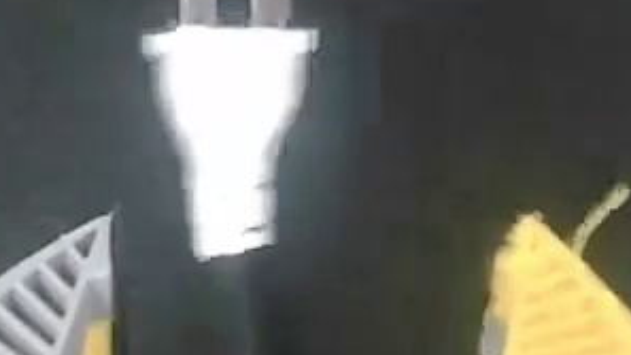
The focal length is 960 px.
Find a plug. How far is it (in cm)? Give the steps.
Position in the image: (228, 79)
Edge pixels: (163, 112), (305, 76)
Span in the image = sqrt((305 - 163)**2 + (112 - 76)**2) = 146 px
Physical span ~ 2.8 cm
Depth = focal length * physical span / span in the image = 960 * 2.8 / 146 = 18.4 cm
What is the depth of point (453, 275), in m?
0.195
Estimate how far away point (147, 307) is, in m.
0.185
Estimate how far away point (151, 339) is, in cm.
18.6
